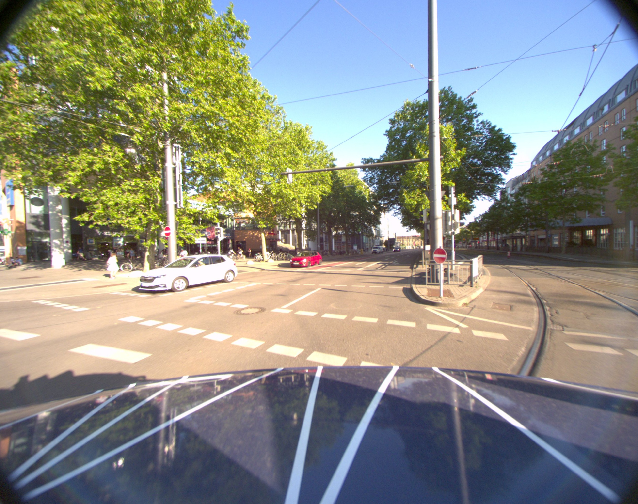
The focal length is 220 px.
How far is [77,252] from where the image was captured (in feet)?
106

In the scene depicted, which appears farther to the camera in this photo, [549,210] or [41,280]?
[549,210]

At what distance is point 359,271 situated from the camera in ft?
55.0

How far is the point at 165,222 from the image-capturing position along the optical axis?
13.4 metres

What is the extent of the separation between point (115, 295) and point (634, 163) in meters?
29.9

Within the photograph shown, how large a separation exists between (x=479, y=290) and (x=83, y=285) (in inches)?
749

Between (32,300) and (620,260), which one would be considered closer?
(32,300)

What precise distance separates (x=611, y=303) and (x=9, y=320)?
16.9 meters

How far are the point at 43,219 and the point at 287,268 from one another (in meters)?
34.2

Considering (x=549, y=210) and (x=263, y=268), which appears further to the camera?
(x=549, y=210)

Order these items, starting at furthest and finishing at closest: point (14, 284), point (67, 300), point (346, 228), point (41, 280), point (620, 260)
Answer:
point (346, 228)
point (620, 260)
point (41, 280)
point (14, 284)
point (67, 300)

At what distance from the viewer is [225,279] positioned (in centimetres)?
1106

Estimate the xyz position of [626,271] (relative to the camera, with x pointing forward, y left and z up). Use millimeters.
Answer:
(13696, -18730, -1034)

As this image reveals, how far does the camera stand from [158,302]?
7.72 m

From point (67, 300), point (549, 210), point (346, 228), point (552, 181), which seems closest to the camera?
point (67, 300)

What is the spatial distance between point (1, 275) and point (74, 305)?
18.8 m

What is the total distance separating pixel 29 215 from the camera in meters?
27.7

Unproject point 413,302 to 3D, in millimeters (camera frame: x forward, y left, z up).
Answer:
(6858, -2869, -1472)

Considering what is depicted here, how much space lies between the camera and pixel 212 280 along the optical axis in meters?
10.3

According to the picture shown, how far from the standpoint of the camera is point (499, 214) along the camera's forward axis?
45.1 metres

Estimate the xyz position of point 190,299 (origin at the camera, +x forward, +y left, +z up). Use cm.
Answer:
(795, 461, -161)

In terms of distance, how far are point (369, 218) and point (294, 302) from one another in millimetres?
40967

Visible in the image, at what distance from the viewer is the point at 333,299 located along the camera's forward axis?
7657mm
